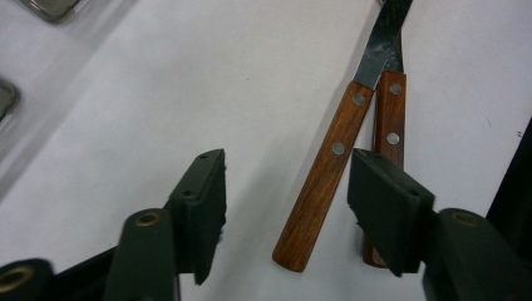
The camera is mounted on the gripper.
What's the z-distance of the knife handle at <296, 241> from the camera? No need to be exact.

13 cm.

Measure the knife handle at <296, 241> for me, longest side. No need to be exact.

10 cm.

